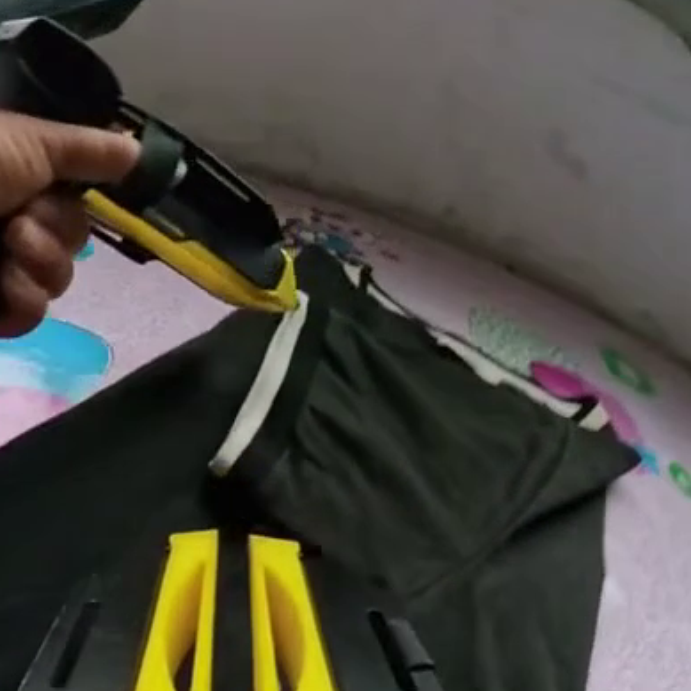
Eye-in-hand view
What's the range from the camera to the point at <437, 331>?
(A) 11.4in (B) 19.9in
(B) 19.9in
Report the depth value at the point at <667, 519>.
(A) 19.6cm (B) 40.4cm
(B) 40.4cm
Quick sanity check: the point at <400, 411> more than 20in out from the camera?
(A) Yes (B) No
(B) No
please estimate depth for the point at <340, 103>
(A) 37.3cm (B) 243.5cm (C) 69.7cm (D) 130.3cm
(C) 69.7cm
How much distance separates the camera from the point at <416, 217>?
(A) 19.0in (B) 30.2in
(B) 30.2in
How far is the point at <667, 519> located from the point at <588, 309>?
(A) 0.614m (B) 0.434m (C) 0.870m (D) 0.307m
(B) 0.434m
